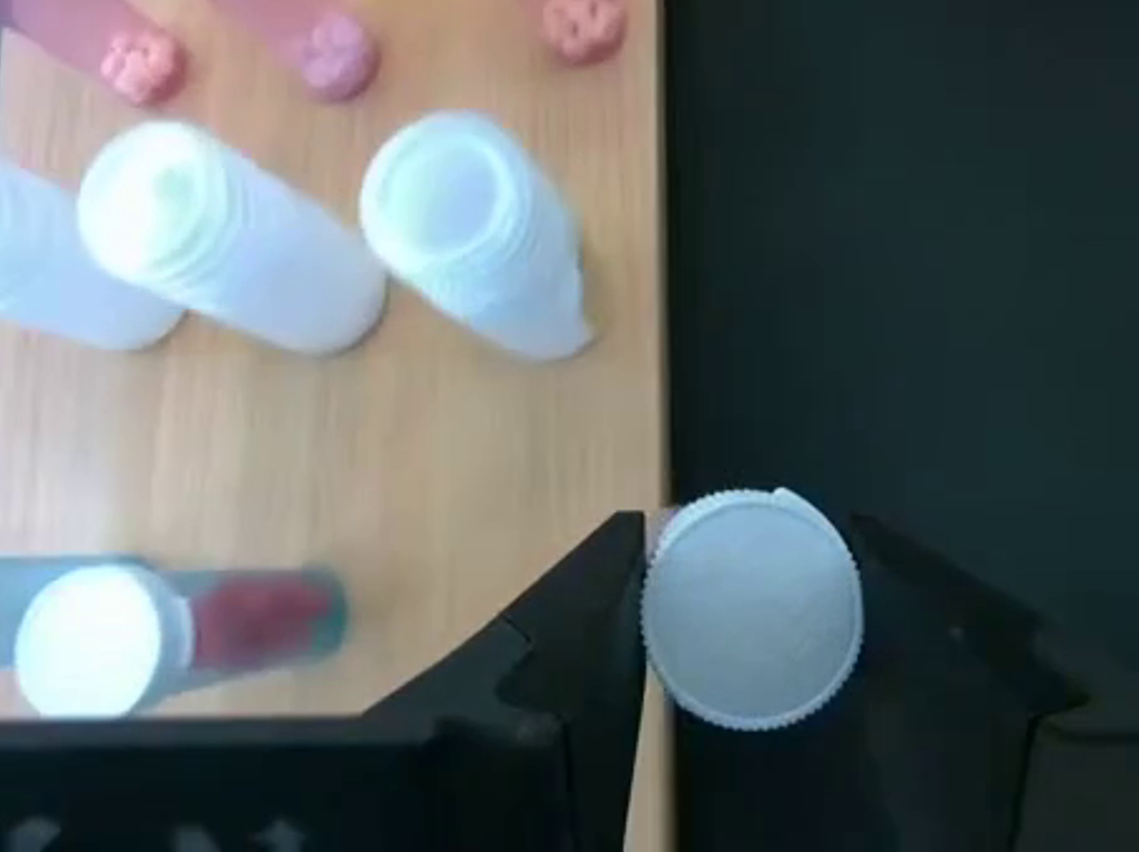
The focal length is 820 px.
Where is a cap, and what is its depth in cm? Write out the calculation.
Location: (750, 596)
Edges: (753, 491), (753, 730)
Size in pixels = 730 − 491 = 239 px
Actual size ≈ 2.6 cm
Distance = focal length × actual size ÷ size in pixels = 820 × 2.6 ÷ 239 = 8.9 cm
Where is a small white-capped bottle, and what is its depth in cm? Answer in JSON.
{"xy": [202, 227], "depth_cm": 14.5}
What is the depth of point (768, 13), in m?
0.24
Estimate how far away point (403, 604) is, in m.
0.18
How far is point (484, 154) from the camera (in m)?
0.14
